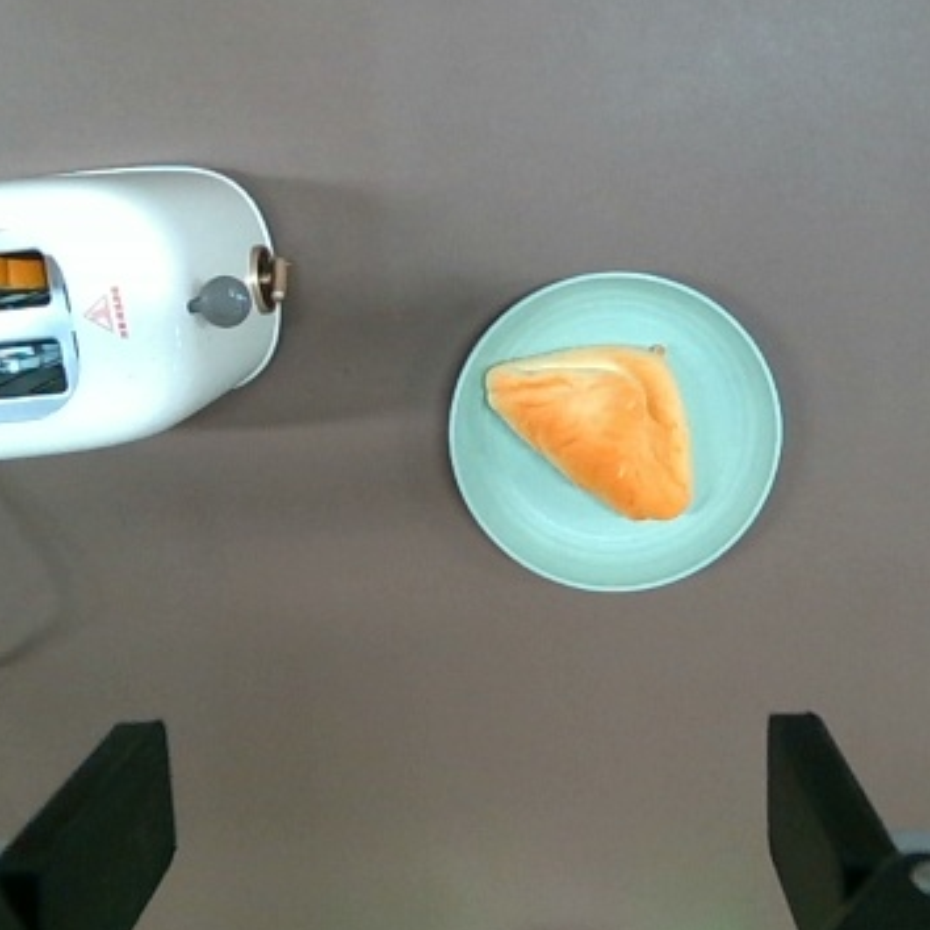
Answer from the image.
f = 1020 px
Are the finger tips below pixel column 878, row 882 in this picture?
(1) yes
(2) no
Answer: 2
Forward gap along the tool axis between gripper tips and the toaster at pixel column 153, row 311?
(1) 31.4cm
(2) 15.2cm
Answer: 1
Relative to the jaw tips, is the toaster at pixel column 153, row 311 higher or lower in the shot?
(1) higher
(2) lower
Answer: 1
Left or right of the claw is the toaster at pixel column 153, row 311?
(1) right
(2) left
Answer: 2
